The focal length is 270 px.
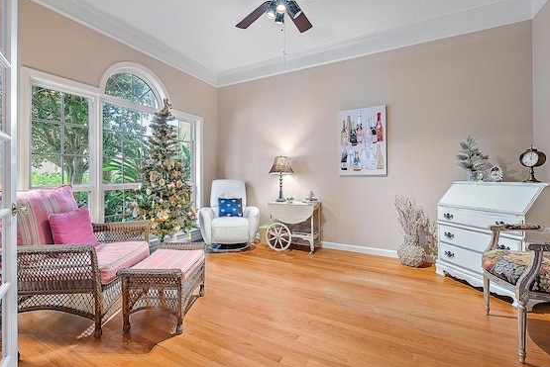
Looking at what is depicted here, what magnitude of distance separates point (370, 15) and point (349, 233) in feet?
8.70

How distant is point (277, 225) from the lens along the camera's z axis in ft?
12.6

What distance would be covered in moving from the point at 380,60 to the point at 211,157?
2877mm

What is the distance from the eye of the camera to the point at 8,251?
1.06 m

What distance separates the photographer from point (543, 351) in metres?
1.72

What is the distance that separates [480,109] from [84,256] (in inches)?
155

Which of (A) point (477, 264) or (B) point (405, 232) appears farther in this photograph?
(B) point (405, 232)

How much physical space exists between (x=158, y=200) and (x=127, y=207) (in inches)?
19.9

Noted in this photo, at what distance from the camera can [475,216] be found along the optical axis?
100 inches

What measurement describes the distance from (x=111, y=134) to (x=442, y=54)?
3.95m

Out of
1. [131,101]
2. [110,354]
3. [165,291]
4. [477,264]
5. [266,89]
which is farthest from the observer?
[266,89]

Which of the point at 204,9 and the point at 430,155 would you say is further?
the point at 430,155

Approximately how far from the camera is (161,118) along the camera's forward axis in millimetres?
3122

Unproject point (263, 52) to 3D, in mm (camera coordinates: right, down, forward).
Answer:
(-179, -1870, 3773)

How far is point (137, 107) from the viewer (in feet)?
10.7

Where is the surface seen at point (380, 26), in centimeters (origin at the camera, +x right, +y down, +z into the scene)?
(123, -187, 320)

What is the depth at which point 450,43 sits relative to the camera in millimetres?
3109

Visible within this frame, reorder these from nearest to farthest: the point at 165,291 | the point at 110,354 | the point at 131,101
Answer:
the point at 110,354, the point at 165,291, the point at 131,101

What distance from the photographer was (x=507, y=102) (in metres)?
2.92

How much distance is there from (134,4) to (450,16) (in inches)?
134

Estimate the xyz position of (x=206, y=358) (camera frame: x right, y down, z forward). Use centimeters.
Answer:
(-41, 103, 158)

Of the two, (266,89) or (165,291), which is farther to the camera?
(266,89)

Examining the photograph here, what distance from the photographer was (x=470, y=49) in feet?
9.96
